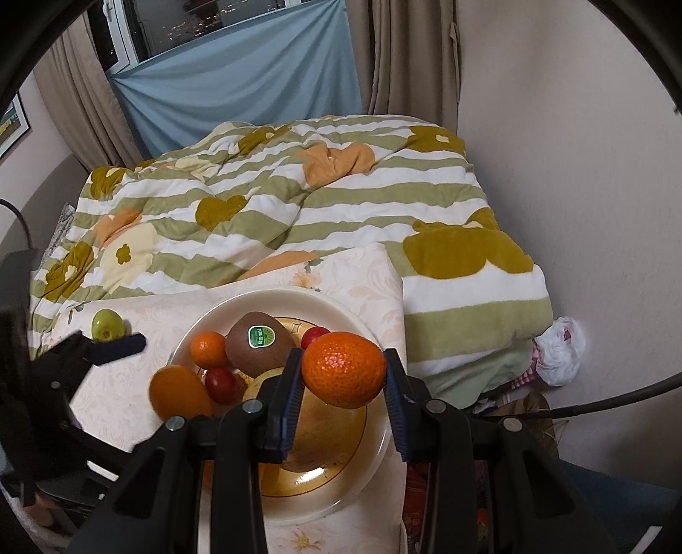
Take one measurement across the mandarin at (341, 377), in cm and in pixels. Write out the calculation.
Real span ≈ 3.3 cm
Edge pixels: (336, 407), (351, 333)
Apparent span = sqrt((351 - 336)^2 + (407 - 333)^2) = 76 px
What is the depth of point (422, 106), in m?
0.970
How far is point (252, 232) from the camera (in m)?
0.519
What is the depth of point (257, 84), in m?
0.956
